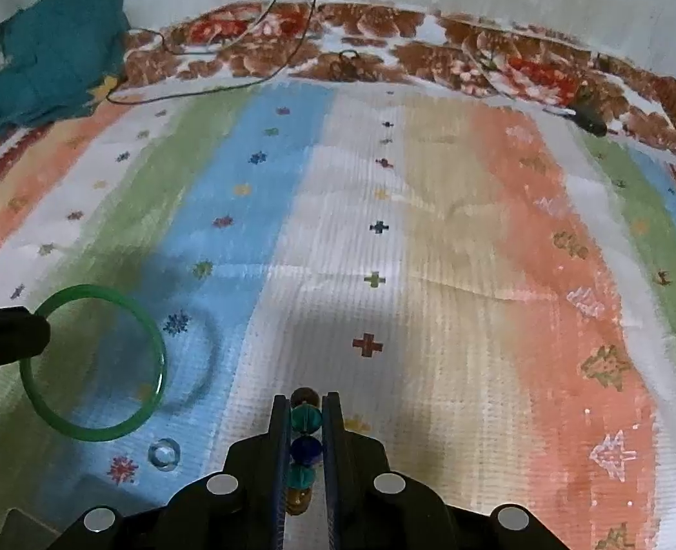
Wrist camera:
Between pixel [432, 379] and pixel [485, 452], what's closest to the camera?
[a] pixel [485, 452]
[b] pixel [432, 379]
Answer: [a] pixel [485, 452]
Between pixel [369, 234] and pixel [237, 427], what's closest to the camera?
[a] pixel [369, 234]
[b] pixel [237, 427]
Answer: [b] pixel [237, 427]
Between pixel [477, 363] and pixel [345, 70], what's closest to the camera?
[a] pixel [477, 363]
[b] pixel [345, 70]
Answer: [a] pixel [477, 363]
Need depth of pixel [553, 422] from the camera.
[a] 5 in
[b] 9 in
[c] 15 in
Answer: [b] 9 in
